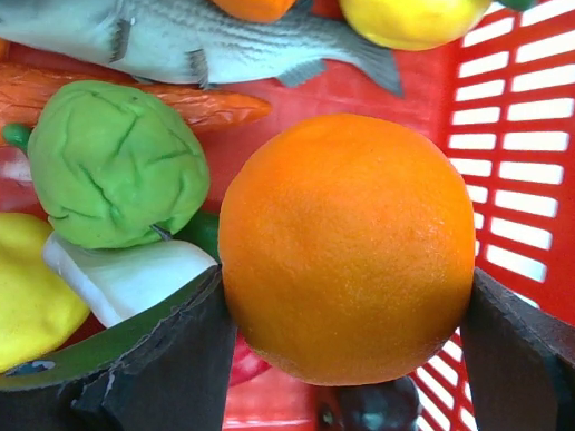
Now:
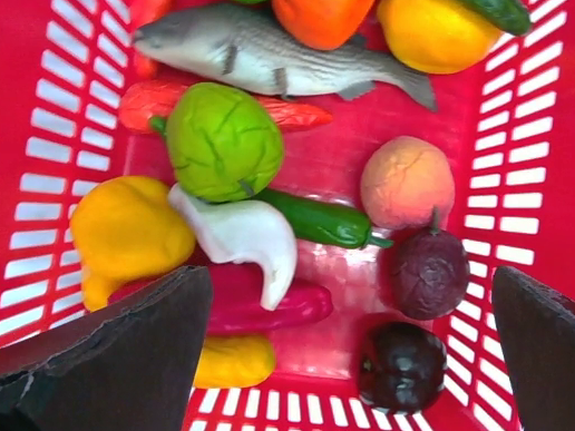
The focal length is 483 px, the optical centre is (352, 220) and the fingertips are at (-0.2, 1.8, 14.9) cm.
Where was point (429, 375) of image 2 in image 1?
[402, 427]
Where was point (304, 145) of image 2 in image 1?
[234, 145]
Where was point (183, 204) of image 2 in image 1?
[66, 268]
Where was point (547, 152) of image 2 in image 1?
[560, 152]
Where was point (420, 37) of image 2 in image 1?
[387, 5]
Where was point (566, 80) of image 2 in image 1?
out of view
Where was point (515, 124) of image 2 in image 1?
[509, 117]
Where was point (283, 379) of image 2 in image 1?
out of view
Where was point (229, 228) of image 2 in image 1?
[137, 288]
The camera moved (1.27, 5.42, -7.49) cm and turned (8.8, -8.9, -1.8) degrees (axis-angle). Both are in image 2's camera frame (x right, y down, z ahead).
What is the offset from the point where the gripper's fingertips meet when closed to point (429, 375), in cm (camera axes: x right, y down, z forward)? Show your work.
Same point in image 1: (402, 427)
Lens distortion: small
Without the rotation = (402, 427) rotated by (-8.8, 8.9, 1.8) degrees = (479, 533)
Disparity in y = 533 - 375 = 158 px
Pixels from centre = 533 - 220 = 313 px
Depth = (focal length * move down - pixels from centre * move ahead) / disparity = (483 * 5.42 - 313 * (-7.49)) / 158 = (2617.86 - (-2344.37)) / 158 = 4962.23 / 158 = 31.4 cm
Right of the camera = (x - centre x) * depth / focal length = (429 - 352) * 31.4 / 483 = 5.0 cm
Down from the camera = (y - centre y) * depth / focal length = (375 - 220) * 31.4 / 483 = 10.1 cm
Offset = (right, down, depth) - fingertips = (5.0, 10.1, 31.4) - (-0.2, 1.8, 14.9) = (5.2, 8.3, 16.5) cm
Between the fingers? no
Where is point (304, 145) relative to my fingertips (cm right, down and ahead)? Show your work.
Same point in image 1: (234, 145)
Lens distortion: small
Without the rotation = (234, 145) rotated by (-8.8, 8.9, 1.8) degrees = (313, 218)
Disparity in y = 218 - 145 = 73 px
Pixels from centre = 218 - 220 = -2 px
Depth = (focal length * move down - pixels from centre * move ahead) / disparity = (483 * 5.42 - (-2) * (-7.49)) / 73 = (2617.86 - 14.98) / 73 = 2602.88 / 73 = 35.7 cm
Right of the camera = (x - centre x) * depth / focal length = (304 - 352) * 35.7 / 483 = -3.5 cm
Down from the camera = (y - centre y) * depth / focal length = (145 - 220) * 35.7 / 483 = -5.5 cm
Offset = (right, down, depth) - fingertips = (-3.5, -5.5, 35.7) - (-0.2, 1.8, 14.9) = (-3.3, -7.3, 20.8) cm
Between the fingers? no
